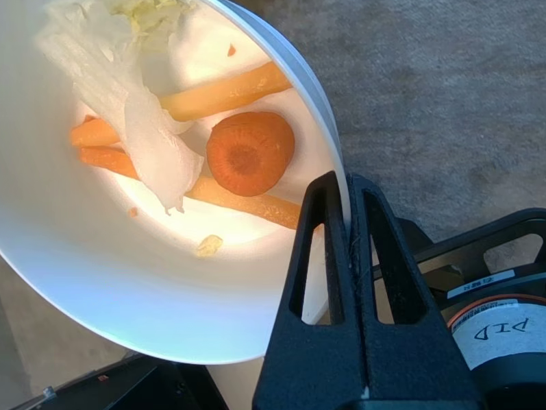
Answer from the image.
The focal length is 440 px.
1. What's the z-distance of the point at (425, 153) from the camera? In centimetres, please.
The point at (425, 153) sits about 75.8 cm away.
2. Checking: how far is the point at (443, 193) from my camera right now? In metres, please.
It's 0.770 m away.
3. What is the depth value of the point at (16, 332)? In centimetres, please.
The camera is 124.6 cm from the point at (16, 332).
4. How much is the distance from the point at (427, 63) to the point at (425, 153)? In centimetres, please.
15.3 cm or so.
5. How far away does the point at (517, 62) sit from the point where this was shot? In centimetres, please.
The camera is 66.3 cm from the point at (517, 62).
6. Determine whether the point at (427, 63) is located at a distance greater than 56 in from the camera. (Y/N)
N
